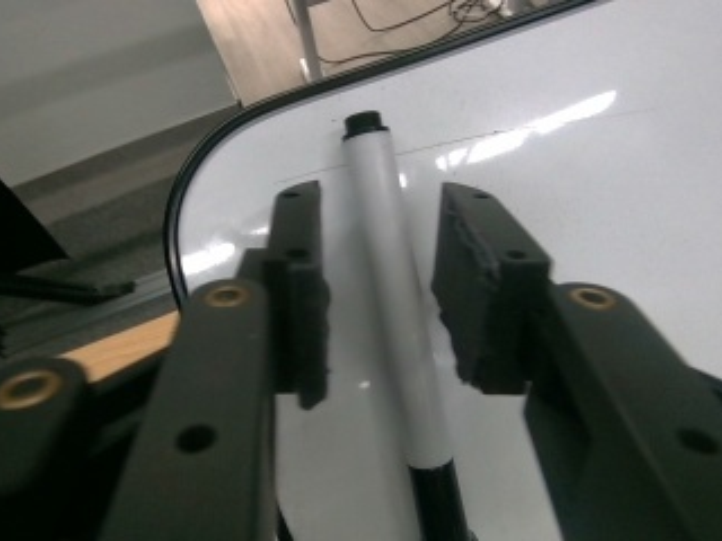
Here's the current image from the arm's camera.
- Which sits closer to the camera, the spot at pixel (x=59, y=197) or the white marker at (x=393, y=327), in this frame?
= white marker at (x=393, y=327)
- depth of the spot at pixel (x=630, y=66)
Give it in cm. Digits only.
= 11.8
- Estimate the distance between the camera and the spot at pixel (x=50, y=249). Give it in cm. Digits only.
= 121.7
